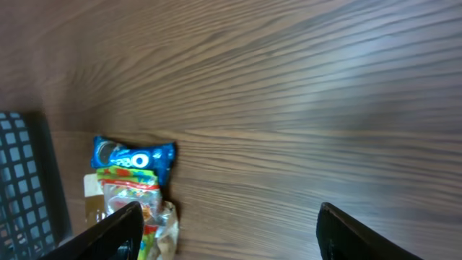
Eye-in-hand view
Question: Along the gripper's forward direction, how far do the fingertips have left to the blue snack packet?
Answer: About 215 millimetres.

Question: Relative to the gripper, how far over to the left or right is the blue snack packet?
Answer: Left: 110 millimetres.

